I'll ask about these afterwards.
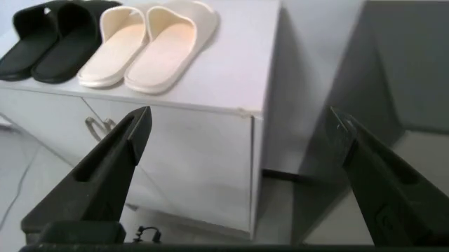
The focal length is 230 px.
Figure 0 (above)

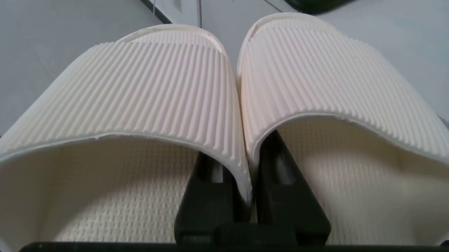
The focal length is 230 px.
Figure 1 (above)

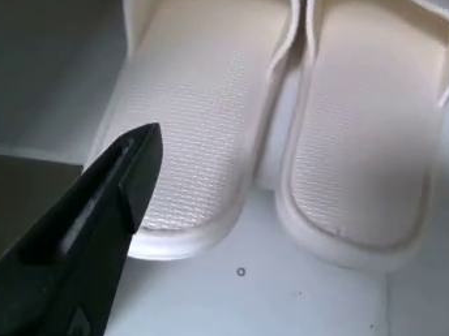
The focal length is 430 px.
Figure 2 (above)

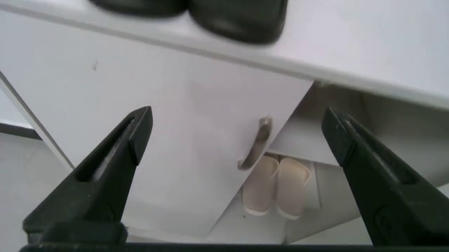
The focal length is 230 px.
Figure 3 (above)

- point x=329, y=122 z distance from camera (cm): 11.8
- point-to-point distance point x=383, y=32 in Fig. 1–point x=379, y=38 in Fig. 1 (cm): 1.4
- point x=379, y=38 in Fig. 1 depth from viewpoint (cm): 31.6
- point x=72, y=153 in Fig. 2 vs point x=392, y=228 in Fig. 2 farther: point x=72, y=153 in Fig. 2
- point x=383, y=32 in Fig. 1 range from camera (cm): 32.0
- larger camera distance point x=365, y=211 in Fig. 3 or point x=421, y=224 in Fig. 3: point x=365, y=211 in Fig. 3
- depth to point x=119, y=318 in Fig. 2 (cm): 35.4
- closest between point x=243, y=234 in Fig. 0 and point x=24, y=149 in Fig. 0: point x=243, y=234 in Fig. 0
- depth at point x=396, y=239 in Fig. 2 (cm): 15.6
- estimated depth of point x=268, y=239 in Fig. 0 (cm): 83.4
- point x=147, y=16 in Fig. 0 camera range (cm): 33.8
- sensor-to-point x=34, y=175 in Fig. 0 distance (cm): 104.1
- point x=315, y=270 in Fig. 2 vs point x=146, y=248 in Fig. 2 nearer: point x=146, y=248 in Fig. 2
